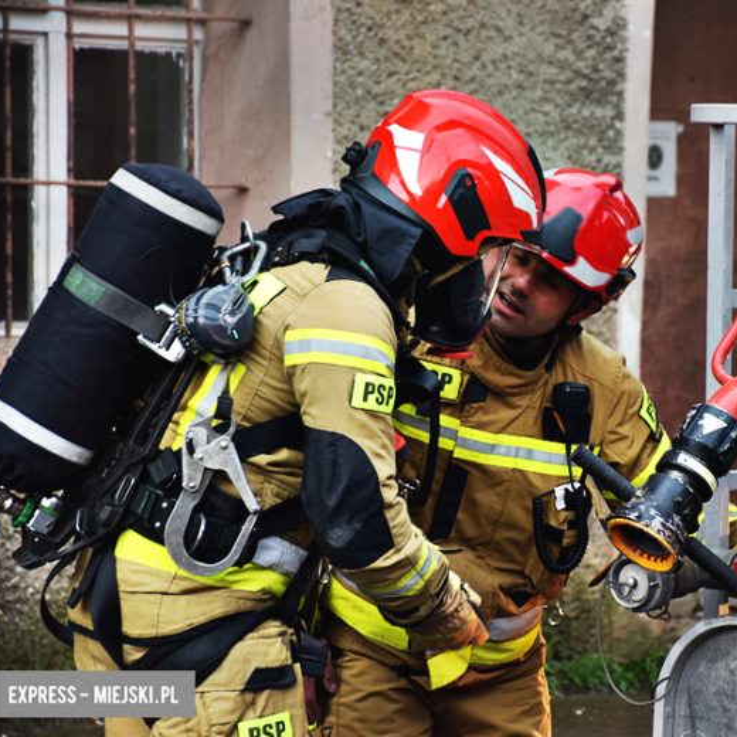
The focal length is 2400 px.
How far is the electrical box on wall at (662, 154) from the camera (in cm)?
1089.8
